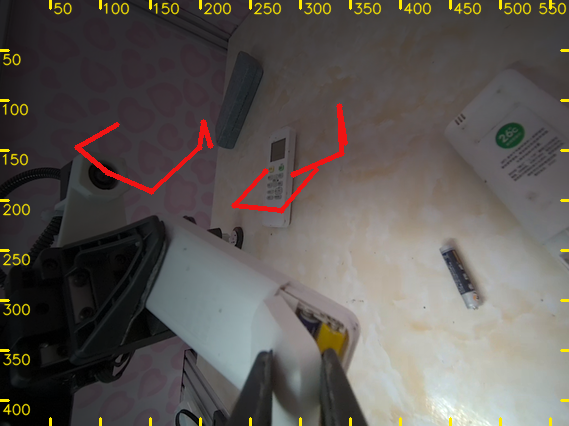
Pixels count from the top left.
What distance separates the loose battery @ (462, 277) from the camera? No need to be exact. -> 19 centimeters.
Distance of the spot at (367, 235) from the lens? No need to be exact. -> 27 centimeters.
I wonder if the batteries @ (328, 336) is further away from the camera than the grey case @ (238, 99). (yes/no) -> No.
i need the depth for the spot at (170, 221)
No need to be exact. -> 16 centimeters.
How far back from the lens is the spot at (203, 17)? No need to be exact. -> 66 centimeters.
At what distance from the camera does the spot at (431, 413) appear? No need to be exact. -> 20 centimeters.
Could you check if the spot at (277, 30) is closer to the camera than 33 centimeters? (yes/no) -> No.
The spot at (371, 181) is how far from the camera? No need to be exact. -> 27 centimeters.
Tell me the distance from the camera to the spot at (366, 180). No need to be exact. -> 28 centimeters.
